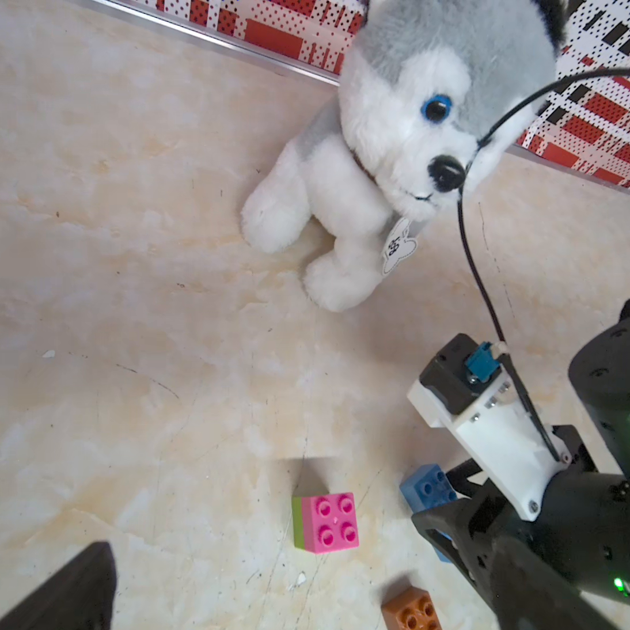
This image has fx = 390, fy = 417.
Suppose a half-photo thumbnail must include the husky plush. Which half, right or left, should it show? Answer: right
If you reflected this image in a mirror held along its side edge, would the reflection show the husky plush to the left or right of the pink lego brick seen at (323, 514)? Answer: left
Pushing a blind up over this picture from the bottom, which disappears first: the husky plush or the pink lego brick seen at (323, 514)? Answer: the pink lego brick
